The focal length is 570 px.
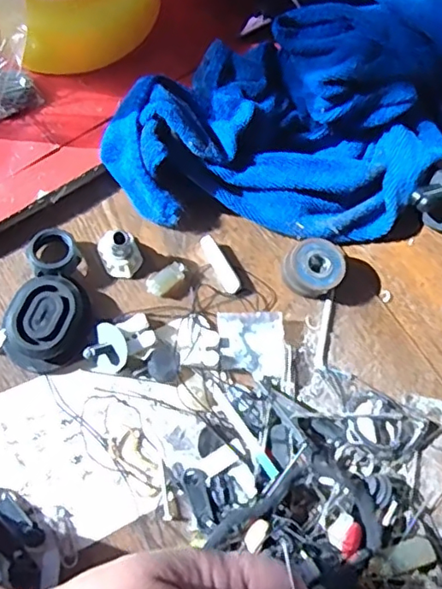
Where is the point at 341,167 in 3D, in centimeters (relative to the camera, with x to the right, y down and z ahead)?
(6.9, -7.5, 33.2)

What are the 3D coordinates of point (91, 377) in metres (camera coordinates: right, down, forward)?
(-0.069, 0.042, 0.303)

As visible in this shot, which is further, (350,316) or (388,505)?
(350,316)

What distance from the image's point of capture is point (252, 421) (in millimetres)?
307

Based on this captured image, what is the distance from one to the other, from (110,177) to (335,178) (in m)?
0.130

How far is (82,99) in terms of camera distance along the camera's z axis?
32.6 centimetres

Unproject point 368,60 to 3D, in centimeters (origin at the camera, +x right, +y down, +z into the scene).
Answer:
(7.9, -12.7, 30.4)

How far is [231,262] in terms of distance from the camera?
1.086ft

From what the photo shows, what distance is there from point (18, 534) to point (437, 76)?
12.67 inches

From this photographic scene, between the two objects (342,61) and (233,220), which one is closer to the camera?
(342,61)

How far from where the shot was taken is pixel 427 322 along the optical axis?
0.342 m

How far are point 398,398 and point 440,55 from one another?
0.186 metres

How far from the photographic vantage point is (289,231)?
33.1 centimetres

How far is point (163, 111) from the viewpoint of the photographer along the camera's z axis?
288 mm

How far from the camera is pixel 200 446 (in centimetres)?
30.2

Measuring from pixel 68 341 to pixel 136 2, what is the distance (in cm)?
20.4

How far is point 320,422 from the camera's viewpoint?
31.2cm

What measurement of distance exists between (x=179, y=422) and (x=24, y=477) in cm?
8.1

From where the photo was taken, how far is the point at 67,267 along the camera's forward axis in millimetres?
303
